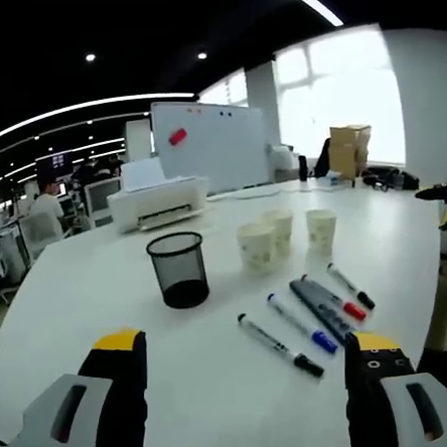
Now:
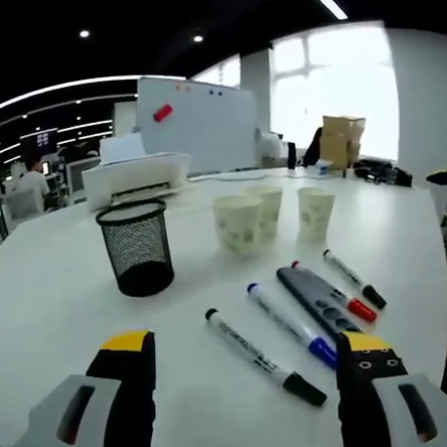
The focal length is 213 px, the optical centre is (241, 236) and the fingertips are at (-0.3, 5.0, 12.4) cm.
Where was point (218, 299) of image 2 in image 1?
[246, 307]
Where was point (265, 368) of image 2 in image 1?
[281, 352]
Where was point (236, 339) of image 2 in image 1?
[261, 334]
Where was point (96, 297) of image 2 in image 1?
[142, 310]
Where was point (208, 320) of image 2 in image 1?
[240, 322]
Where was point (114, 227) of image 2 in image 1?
[162, 257]
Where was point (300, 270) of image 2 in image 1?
[308, 281]
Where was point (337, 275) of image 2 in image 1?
[338, 284]
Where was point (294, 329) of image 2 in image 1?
[301, 325]
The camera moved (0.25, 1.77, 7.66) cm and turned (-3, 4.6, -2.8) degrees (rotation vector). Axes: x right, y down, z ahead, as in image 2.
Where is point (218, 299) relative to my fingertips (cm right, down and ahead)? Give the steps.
Same point in image 1: (246, 307)
Lens distortion: small
Without the rotation = (246, 307) rotated by (3, -4.6, 2.8) degrees = (226, 295)
Parallax in x = 226 − 218 = 8 px, too small to triangulate
Estimated depth ≈ 23.0 cm
Right of the camera ≈ -2.5 cm
Down from the camera ≈ 7.1 cm
From the fingertips = (right, down, depth) − fingertips = (-2.5, 7.1, 23.0) − (-0.3, 5.0, 12.4) = (-2.2, 2.1, 10.6) cm
If I closed now, would that point be between the fingertips? no
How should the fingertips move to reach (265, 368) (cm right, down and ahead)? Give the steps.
Same point in image 1: (281, 352)
Lens distortion: large, but it mostly cancels out here
Without the rotation = (281, 352) rotated by (3, -4.6, 2.8) degrees = (257, 338)
Parallax in y = 338 − 368 = -30 px
Pixels from centre = 338 − 236 = 102 px
Depth = (focal length × move down − pixels from centre × move ahead) / parallax = (213 × 1.77 − 102 × 7.66) / (-30) = (377.01 − 781.32) / (-30) = -404.31 / (-30) = 13.5 cm
Right of the camera ≈ 1.8 cm
Down from the camera ≈ 9.8 cm
From the fingertips = (right, down, depth) − fingertips = (1.8, 9.8, 13.5) − (-0.3, 5.0, 12.4) = (2.1, 4.8, 1.1) cm
If I closed now, would that point be between the fingertips? no
